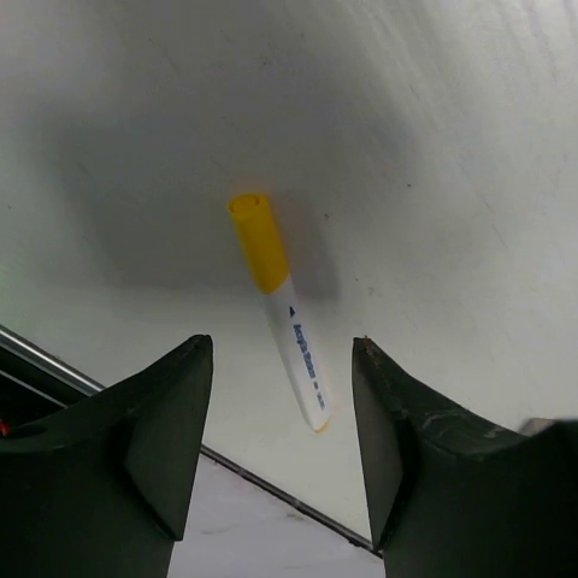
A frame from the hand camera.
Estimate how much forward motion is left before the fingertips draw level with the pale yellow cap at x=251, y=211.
0.9 inches
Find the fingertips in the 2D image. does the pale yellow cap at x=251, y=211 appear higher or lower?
Higher
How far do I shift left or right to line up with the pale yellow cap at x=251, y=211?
Left by 0.3 inches
